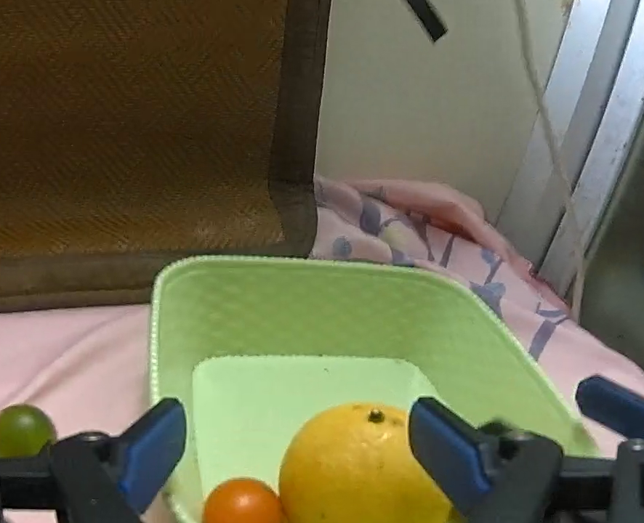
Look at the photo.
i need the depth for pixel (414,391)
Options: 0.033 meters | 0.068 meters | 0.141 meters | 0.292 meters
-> 0.292 meters
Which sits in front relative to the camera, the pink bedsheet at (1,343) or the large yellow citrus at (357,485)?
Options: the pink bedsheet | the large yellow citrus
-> the large yellow citrus
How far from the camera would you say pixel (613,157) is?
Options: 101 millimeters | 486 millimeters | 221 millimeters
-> 486 millimeters
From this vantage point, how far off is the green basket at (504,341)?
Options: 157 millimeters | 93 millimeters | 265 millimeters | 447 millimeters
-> 265 millimeters
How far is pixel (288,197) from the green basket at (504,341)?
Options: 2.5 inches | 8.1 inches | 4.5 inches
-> 8.1 inches
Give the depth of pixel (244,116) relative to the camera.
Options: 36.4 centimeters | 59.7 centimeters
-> 36.4 centimeters
